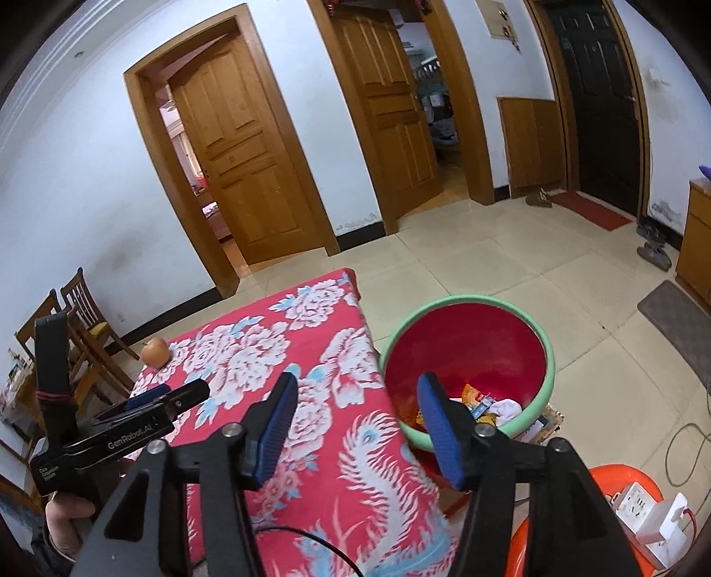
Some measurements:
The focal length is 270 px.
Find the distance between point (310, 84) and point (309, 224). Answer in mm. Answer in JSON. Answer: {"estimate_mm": 1063}
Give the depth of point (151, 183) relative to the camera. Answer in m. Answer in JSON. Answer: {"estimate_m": 1.34}
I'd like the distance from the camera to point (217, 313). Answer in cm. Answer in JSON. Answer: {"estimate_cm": 183}
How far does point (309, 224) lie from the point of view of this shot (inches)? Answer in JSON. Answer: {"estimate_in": 78}
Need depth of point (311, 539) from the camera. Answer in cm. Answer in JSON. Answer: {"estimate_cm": 18}
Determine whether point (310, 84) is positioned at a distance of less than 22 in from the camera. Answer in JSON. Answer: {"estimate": false}
